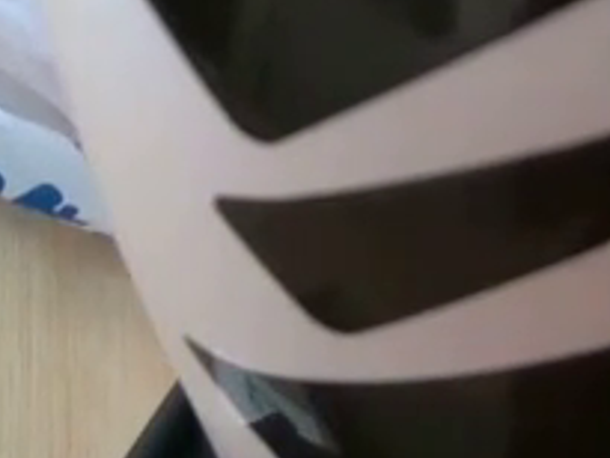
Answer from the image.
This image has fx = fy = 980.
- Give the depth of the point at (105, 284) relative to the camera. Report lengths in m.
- Roughly 0.294 m.
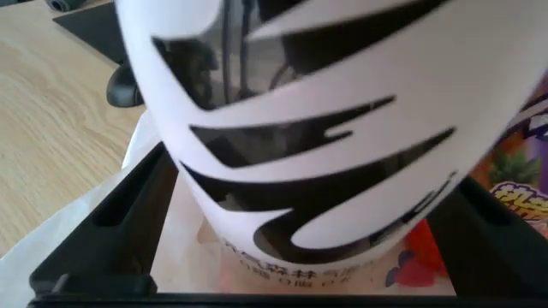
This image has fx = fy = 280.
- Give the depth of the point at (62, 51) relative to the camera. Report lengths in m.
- Roughly 0.360 m.
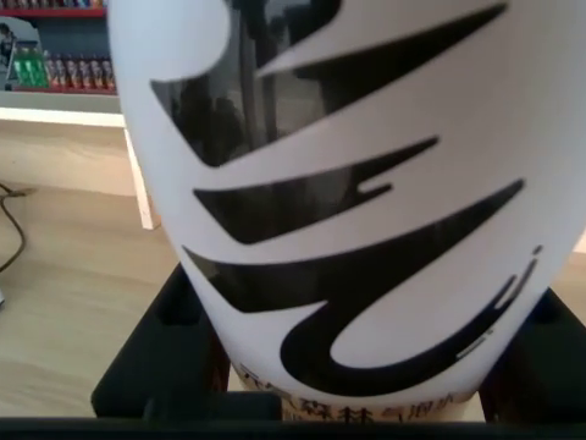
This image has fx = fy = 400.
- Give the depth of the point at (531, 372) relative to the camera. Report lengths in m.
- Roughly 0.069 m.
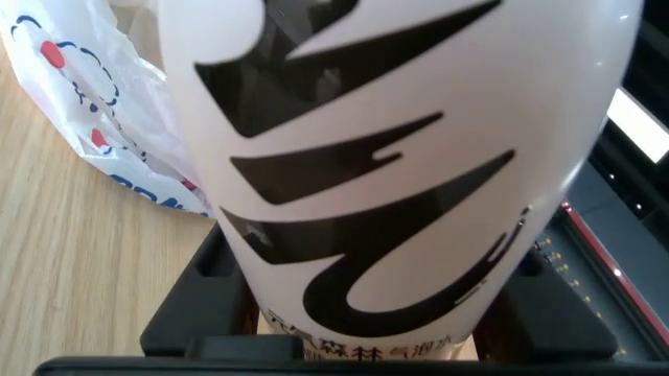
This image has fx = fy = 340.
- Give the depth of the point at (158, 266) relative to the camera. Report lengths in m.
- Roughly 0.226 m.
